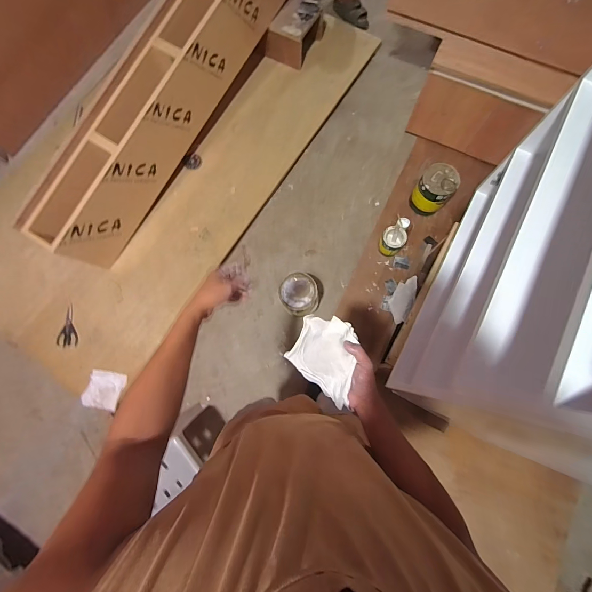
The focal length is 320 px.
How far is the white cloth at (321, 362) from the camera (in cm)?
60.8
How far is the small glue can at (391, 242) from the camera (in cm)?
152.7
